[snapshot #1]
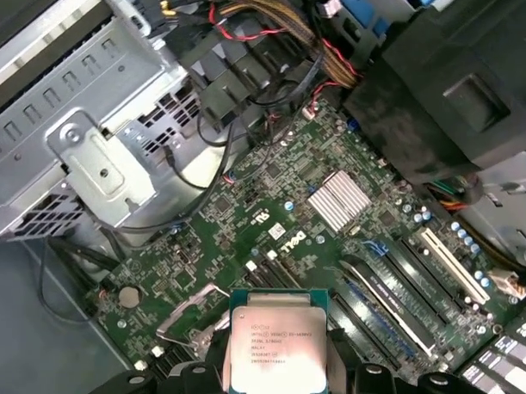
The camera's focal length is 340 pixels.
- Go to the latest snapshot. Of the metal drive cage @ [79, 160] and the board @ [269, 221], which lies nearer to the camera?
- The metal drive cage.
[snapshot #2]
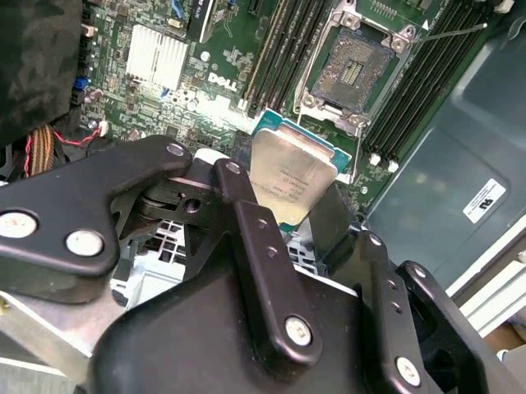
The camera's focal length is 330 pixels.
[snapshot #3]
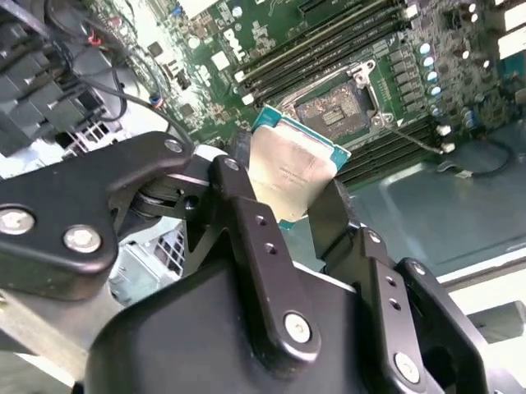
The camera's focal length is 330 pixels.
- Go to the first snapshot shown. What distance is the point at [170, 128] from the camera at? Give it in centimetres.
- Roughly 31.8 centimeters from the viewpoint.
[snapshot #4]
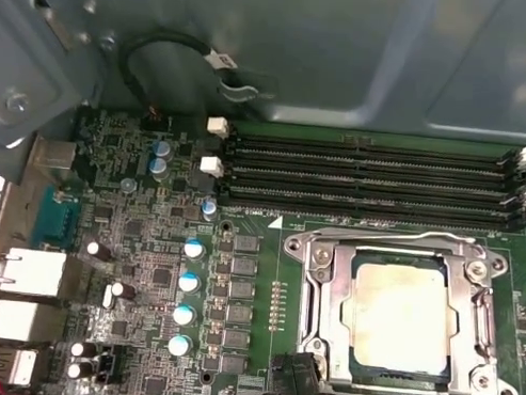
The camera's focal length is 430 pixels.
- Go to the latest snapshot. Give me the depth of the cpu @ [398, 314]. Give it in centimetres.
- About 17.7 centimeters from the camera.
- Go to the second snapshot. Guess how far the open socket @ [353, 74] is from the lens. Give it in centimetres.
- Close to 28.1 centimeters.
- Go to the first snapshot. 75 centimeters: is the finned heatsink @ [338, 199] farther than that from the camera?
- no
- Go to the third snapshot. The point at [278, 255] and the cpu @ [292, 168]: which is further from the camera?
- I'd go with the cpu @ [292, 168].
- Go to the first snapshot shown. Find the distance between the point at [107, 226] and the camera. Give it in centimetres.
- The depth is 25.0 centimeters.
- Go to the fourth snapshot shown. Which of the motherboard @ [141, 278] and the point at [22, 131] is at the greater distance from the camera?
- The motherboard @ [141, 278] sits farther back.
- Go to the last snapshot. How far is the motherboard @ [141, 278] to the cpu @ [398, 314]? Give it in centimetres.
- Approximately 11.3 centimeters.
